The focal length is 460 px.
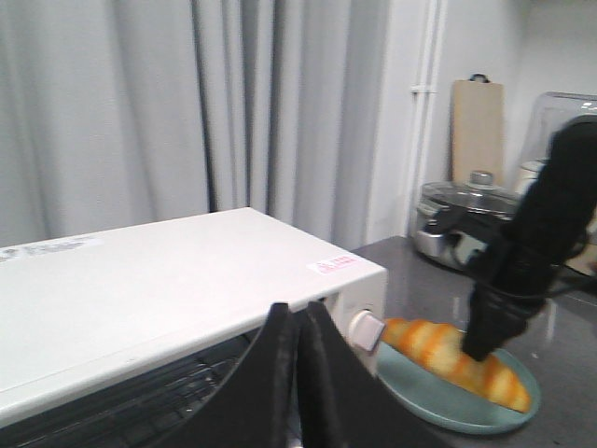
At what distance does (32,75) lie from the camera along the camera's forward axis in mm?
519

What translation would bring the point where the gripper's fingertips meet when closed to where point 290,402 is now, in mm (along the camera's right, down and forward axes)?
(-1, 5, -28)

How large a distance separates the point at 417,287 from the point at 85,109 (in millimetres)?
577

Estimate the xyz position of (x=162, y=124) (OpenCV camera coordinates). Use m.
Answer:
(-0.193, -0.114, 0.653)

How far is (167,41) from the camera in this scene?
0.627 metres

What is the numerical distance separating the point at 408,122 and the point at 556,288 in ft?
2.474

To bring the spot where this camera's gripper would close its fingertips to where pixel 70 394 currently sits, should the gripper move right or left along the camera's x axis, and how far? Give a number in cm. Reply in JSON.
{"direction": "left", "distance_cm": 11.5}

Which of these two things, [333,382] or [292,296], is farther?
[292,296]

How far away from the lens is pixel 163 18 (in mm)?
616

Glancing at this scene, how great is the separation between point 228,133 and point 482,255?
43.3cm

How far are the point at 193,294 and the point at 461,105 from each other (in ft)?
3.557

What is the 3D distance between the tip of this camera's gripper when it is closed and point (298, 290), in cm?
24.1

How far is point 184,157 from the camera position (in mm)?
683

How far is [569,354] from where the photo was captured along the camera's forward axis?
0.638 meters

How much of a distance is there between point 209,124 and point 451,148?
0.792 metres

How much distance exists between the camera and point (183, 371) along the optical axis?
0.484 meters

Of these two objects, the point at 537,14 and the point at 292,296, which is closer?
the point at 292,296

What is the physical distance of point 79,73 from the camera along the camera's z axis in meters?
0.534

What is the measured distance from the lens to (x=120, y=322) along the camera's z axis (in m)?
0.294

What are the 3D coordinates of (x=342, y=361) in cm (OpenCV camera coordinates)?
(0.8, 2.8, 8.4)

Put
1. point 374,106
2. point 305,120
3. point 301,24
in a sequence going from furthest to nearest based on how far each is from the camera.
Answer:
point 374,106
point 305,120
point 301,24

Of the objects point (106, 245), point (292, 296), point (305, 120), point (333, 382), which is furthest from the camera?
point (305, 120)

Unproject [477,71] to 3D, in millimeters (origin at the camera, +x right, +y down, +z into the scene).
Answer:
(485, -364, 1261)

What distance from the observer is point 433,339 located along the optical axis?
18.88 inches

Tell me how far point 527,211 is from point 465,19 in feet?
3.044

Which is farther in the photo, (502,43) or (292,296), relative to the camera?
(502,43)

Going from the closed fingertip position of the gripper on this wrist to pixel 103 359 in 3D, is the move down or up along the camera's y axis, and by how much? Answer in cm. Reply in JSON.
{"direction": "down", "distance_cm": 5.2}
